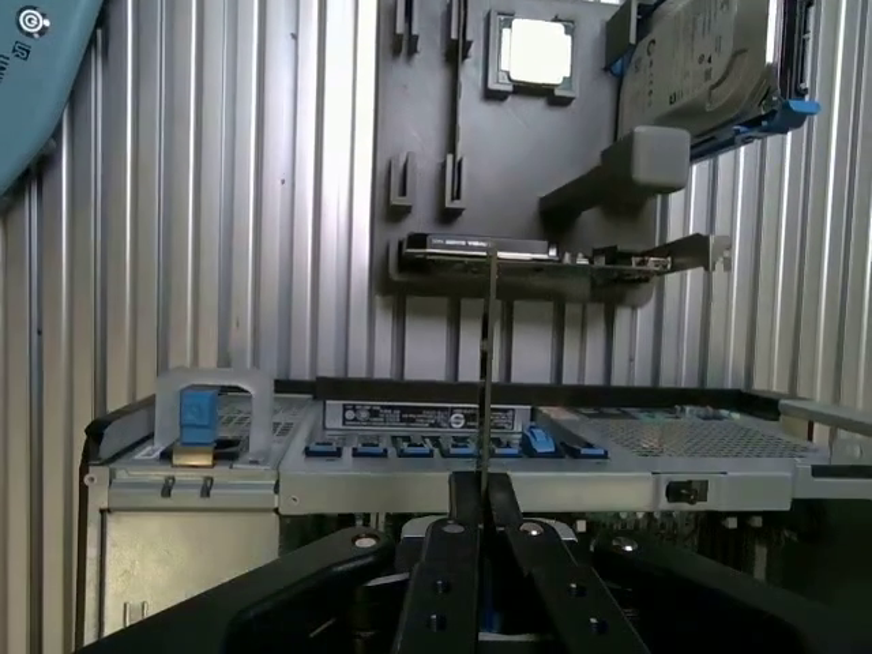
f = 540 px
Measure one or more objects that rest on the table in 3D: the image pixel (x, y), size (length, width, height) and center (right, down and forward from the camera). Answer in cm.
1. gray plastic holder: [649, 161], [3.3, 3.2, 14.4], [9.4, -8.0, 32.3] cm

